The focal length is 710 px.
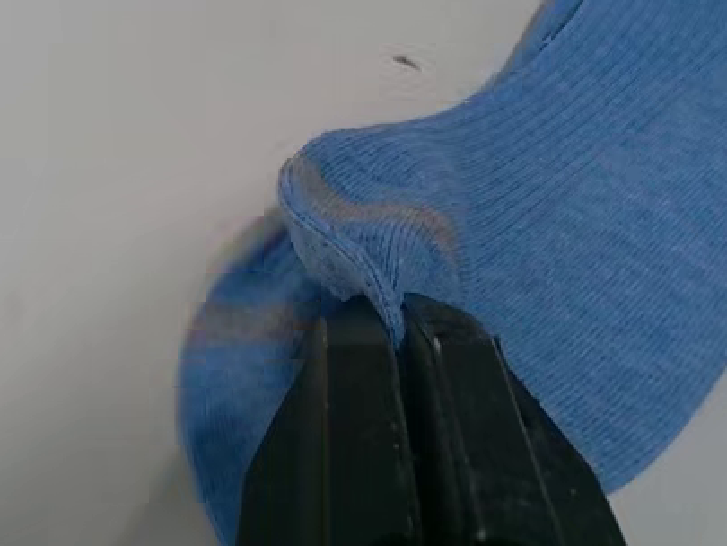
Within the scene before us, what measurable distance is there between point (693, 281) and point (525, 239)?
0.128 feet

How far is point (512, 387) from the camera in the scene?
7.1 centimetres

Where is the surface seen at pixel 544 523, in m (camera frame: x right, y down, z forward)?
(0.015, 0.021, 0.060)

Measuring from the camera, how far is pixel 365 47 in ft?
0.552

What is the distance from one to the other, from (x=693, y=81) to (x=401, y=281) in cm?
12.2

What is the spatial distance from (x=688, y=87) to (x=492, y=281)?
9.0 cm

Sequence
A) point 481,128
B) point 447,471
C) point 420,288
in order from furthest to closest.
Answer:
point 481,128
point 420,288
point 447,471

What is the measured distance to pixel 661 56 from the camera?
175mm

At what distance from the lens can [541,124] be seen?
0.150 m

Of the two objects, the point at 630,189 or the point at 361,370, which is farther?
the point at 630,189

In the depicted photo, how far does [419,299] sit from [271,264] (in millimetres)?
45

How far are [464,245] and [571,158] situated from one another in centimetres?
4.1

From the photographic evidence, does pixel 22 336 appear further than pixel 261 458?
Yes

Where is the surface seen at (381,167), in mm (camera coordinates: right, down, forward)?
(3, -18, 120)

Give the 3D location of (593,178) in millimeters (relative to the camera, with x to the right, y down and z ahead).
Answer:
(49, -20, 148)

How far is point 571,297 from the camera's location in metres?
0.131

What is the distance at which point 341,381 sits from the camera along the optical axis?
0.228ft

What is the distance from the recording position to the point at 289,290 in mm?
111

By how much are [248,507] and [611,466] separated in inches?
3.07

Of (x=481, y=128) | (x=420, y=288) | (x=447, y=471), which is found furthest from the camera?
(x=481, y=128)

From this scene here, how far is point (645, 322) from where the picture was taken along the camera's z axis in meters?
0.135

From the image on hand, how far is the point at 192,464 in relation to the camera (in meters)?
0.109

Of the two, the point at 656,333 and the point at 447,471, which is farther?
the point at 656,333
